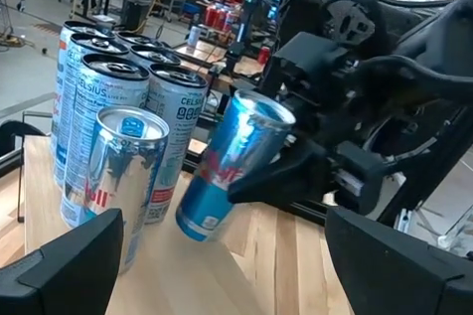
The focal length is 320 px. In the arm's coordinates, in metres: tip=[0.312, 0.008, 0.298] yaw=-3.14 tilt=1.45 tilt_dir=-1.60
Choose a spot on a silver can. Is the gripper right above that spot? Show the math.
Silver can: pixel (130, 130)
Spot straight below the gripper: below the picture
Gap right in the picture ≈ -0.050 m
Gap up in the picture ≈ 0.129 m
Picture right, in the arm's axes = (cos(yaw), sin(yaw)) = (cos(-3.14), sin(-3.14)) = (-1.000, -0.002)
Picture up, in the arm's axes = (-sin(yaw), cos(yaw)) = (0.002, -1.000)
Move = gap right · picture right + gap up · picture up = -0.050 · (-1.000, -0.002) + 0.129 · (0.002, -1.000) = (0.050, -0.129) m
Goal = tip + move = (0.312, 0.008) + (0.050, -0.129) = (0.362, -0.121) m
Distance to move = √(0.050² + (-0.129)²) = 0.138 m
Lined up (within 0.02 m)? 0.138 ≥ 0.02, so no
